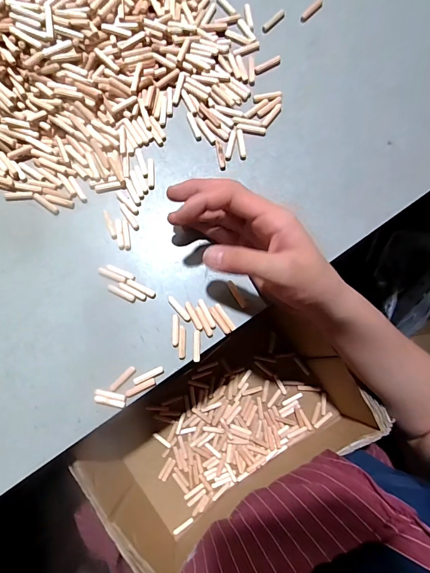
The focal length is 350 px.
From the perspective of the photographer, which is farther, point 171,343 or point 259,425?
point 259,425

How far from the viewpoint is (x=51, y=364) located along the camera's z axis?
0.317 m

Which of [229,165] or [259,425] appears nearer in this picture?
[229,165]

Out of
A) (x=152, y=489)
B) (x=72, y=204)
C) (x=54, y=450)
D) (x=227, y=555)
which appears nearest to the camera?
(x=227, y=555)

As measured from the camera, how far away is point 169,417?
458 millimetres

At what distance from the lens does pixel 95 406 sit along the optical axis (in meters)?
0.312

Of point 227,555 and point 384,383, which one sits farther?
point 384,383

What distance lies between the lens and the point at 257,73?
38.7 cm

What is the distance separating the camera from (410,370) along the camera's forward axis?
0.341 metres

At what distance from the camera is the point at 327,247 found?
356 millimetres

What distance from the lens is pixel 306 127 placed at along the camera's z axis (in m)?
0.385

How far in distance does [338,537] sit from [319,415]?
0.797 feet

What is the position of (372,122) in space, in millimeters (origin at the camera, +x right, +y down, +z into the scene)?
(161, -170, 394)

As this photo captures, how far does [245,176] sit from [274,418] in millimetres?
307

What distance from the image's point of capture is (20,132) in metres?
0.342

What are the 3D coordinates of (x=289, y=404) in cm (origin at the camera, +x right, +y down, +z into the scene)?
(9.6, 15.9, 46.5)

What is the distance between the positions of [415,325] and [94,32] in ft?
2.385

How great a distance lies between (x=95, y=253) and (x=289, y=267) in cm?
18.8

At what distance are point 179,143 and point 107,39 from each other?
121 millimetres

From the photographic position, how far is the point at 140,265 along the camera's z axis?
339mm

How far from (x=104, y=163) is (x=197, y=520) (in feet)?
1.443

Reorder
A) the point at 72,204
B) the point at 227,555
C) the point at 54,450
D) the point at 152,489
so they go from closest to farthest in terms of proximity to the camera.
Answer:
the point at 227,555 → the point at 54,450 → the point at 72,204 → the point at 152,489

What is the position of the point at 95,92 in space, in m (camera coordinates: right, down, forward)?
(-0.120, -0.190, 0.346)
